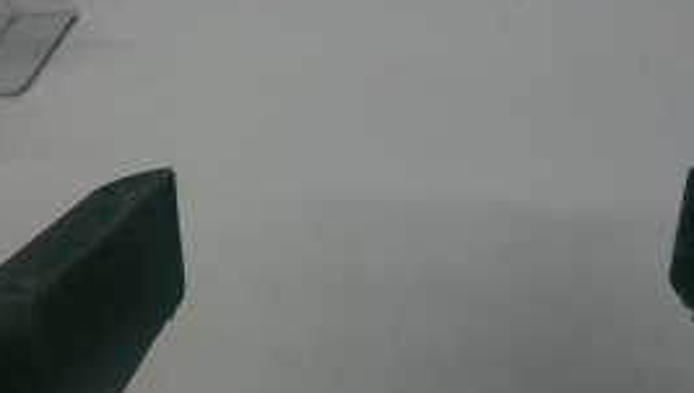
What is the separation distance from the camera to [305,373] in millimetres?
161

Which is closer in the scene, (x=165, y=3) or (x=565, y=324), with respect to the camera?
(x=565, y=324)

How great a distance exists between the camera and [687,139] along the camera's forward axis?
168 mm

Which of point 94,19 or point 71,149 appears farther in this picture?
point 94,19

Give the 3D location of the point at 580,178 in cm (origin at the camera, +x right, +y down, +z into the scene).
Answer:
(7.2, -0.6, 17.0)

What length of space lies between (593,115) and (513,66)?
0.116ft

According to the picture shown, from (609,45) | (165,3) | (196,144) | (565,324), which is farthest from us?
(165,3)

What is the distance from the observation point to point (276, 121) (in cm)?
21.6

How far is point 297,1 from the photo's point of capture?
9.93 inches

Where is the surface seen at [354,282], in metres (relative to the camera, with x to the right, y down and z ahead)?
(0.003, 0.026, 0.172)

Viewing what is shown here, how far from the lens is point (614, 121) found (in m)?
0.178

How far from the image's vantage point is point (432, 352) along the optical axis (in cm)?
15.5

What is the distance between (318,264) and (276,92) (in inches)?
3.13

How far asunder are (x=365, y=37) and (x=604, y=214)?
118mm

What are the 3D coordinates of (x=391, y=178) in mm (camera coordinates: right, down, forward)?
(15, -6, 189)

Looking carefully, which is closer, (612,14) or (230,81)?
(612,14)

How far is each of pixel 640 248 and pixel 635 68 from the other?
0.223 feet

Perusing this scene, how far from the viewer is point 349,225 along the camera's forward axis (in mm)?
183

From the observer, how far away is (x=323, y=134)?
0.207 meters

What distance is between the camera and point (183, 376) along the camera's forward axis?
0.560ft

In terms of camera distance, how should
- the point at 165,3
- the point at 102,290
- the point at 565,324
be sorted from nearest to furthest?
the point at 102,290 → the point at 565,324 → the point at 165,3

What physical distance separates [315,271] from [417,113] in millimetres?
68
